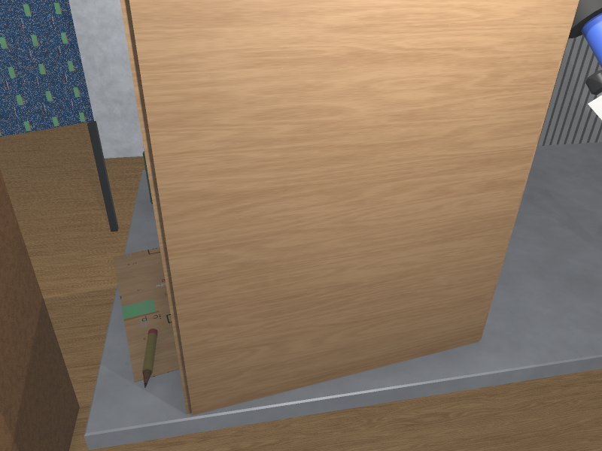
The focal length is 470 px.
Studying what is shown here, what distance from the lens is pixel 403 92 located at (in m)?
0.425

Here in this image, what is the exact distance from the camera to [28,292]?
117.4cm

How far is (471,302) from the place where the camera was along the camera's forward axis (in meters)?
0.606

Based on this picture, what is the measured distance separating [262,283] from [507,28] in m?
0.332

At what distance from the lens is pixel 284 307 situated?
1.664 feet

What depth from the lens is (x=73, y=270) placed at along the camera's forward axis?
2.110 metres

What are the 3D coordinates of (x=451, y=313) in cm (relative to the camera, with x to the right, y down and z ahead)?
(19.3, 11.3, 60.5)

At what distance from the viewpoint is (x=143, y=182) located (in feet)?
3.521

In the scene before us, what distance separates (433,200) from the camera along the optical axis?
50.0 cm

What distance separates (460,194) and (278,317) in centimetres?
23.7

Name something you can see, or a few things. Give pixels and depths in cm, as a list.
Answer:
- marker [149,355]: 60.6 cm

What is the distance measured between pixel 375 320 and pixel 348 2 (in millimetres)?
352

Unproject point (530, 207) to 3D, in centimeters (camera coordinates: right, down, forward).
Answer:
(48.9, -3.9, 100.3)

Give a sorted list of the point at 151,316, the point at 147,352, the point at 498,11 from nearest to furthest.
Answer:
the point at 498,11
the point at 147,352
the point at 151,316

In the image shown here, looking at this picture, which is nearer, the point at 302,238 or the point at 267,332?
the point at 302,238

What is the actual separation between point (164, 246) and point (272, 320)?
150 millimetres

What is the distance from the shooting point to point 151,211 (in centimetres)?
95.7
